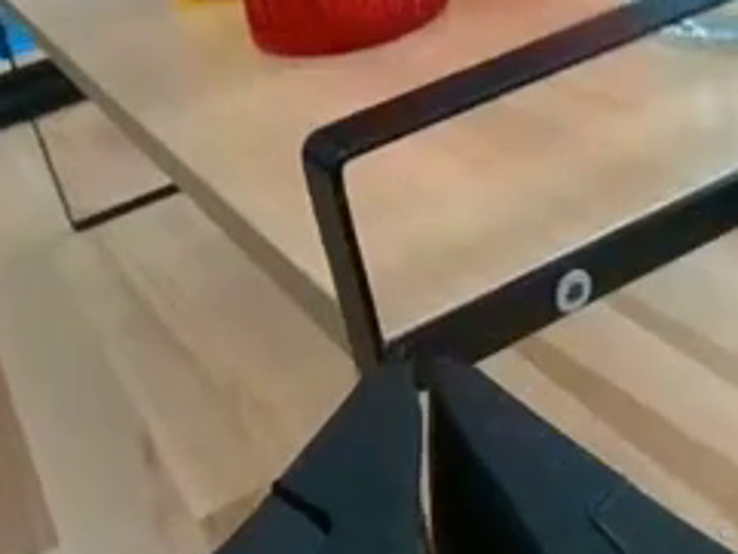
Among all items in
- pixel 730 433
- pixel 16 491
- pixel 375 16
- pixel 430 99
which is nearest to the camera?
pixel 430 99

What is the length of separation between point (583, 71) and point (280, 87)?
0.080 m

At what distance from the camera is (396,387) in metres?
0.099

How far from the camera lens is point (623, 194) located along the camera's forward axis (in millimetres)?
177

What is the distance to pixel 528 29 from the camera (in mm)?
261

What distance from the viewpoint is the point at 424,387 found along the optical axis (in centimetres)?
10.3

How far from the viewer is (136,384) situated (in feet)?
1.357

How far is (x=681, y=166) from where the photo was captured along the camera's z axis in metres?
0.181

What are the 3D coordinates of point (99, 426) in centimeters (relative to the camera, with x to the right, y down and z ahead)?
(-10.8, 6.0, 39.4)

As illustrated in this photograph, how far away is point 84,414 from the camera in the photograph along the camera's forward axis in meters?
0.401

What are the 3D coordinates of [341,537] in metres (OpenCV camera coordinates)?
(-0.002, 0.017, 0.068)

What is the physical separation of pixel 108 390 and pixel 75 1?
15.9 cm

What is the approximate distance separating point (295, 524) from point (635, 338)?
32.9 cm

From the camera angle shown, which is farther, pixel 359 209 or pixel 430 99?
pixel 359 209

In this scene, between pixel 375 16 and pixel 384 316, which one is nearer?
pixel 384 316

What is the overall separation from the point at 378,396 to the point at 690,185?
0.101 metres

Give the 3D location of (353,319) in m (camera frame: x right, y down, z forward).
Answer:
(-0.003, 0.006, 0.154)

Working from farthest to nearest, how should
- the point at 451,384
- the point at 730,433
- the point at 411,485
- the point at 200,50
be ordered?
the point at 730,433, the point at 200,50, the point at 451,384, the point at 411,485

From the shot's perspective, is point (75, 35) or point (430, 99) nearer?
point (430, 99)

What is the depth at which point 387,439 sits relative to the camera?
0.085 metres

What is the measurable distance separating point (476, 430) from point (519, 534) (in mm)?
19

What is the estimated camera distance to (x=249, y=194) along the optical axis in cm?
20.7
